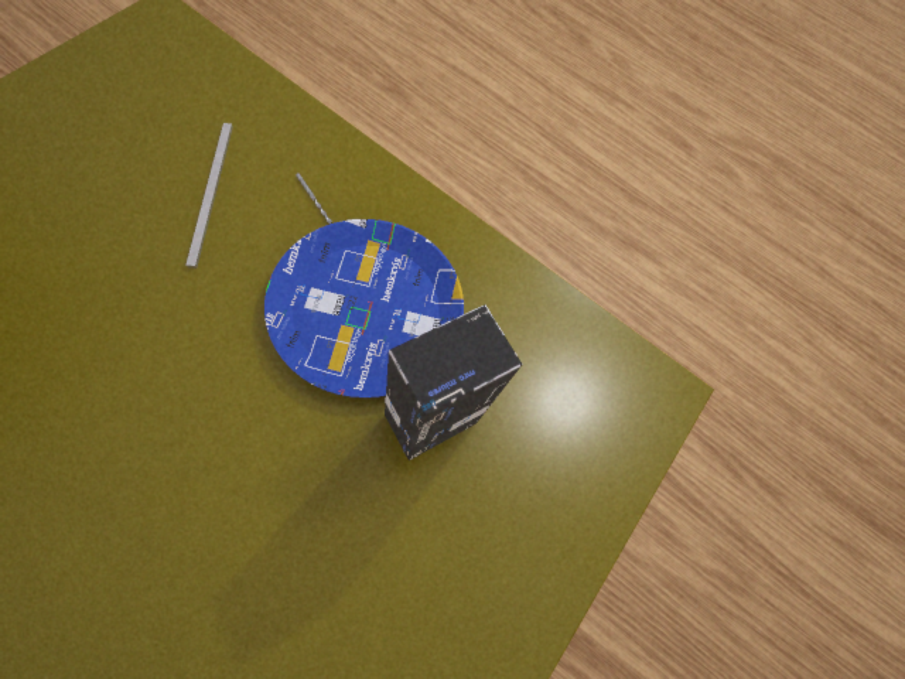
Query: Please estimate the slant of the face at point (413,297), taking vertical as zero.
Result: 90 deg
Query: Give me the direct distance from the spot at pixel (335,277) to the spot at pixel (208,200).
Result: 15 centimetres
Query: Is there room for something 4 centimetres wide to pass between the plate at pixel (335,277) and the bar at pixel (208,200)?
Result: yes
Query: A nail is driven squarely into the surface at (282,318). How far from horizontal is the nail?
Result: 57 deg
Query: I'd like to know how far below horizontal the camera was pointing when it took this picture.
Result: 67 deg
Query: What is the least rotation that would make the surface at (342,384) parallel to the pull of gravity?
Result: 57 deg
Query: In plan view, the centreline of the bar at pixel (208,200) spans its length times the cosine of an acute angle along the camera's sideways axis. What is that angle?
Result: 88 deg
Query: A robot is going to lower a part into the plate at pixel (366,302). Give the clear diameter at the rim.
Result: 18 centimetres
